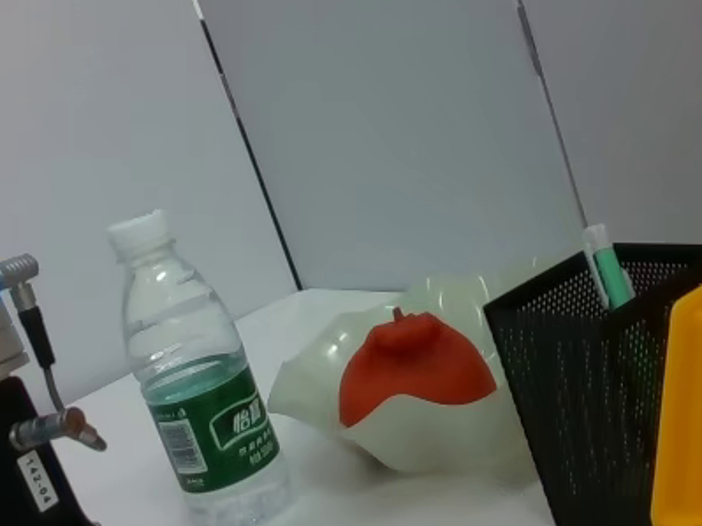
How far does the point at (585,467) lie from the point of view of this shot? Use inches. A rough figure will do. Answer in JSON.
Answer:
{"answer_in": 17}
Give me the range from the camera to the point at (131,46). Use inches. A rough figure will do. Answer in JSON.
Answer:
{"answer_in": 38}
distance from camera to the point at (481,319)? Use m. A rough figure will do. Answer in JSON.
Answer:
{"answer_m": 0.70}
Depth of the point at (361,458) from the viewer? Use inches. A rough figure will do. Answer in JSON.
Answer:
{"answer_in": 25}
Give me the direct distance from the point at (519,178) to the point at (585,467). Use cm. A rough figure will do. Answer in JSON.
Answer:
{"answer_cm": 35}
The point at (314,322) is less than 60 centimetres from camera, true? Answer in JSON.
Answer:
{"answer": false}
